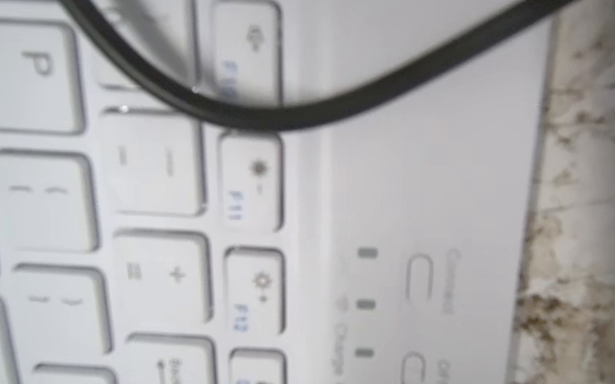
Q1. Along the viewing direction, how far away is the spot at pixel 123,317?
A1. 8.5 cm

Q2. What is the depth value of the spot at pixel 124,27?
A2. 7.6 cm

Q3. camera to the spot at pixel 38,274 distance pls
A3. 8.6 cm

